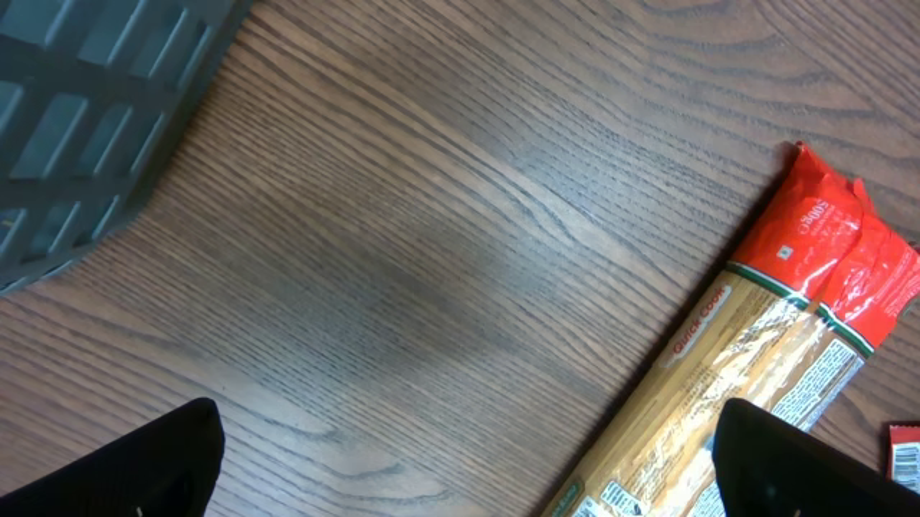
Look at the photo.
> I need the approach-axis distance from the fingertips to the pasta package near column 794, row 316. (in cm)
11.4
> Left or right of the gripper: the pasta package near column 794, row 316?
right
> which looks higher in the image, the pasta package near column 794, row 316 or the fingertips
the pasta package near column 794, row 316
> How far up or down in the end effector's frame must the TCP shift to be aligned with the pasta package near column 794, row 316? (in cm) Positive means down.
4.8
